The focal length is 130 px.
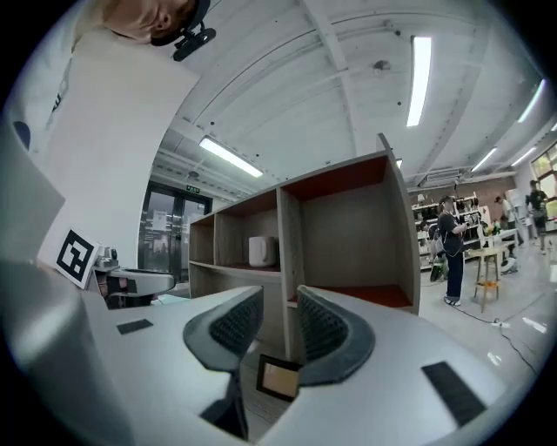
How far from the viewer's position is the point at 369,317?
5.1 centimetres

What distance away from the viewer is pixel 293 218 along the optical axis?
0.366 metres

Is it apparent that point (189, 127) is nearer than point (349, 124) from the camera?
Yes

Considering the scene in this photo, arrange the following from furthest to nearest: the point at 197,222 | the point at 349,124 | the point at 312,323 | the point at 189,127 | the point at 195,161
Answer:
the point at 195,161 → the point at 349,124 → the point at 189,127 → the point at 197,222 → the point at 312,323

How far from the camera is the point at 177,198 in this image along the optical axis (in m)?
2.812

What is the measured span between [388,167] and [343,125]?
2.260 metres

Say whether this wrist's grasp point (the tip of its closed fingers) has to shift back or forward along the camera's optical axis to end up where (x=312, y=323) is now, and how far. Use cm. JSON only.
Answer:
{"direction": "back", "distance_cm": 2.5}

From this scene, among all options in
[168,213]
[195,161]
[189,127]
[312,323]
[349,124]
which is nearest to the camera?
[312,323]

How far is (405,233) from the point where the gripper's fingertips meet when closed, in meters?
0.228

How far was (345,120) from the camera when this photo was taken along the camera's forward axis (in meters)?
1.639

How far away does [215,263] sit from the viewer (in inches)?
17.78

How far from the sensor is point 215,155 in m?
2.252

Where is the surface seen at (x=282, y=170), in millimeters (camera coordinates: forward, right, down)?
(2968, 2, -1217)

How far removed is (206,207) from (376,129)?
4364 millimetres

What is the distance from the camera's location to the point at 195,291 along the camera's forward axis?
1.975 feet

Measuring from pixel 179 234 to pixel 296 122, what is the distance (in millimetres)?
3517

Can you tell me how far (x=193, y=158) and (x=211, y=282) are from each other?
2616 mm

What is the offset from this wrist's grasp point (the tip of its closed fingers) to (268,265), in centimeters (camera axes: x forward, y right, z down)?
(27.5, -3.4, 7.6)

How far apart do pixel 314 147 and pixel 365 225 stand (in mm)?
2460

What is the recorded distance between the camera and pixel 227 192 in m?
3.819

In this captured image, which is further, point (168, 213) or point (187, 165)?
point (168, 213)

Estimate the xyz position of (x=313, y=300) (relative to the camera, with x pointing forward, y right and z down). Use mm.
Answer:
(83, 22, 55)

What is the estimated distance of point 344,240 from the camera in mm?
333

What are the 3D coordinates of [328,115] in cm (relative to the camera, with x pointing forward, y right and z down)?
(158.2, 68.5, -158.7)

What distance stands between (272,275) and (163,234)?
11.699 ft

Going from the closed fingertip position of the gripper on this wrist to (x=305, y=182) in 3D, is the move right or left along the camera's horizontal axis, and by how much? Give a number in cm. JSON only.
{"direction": "right", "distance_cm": 6.1}

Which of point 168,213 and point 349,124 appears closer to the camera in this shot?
point 349,124
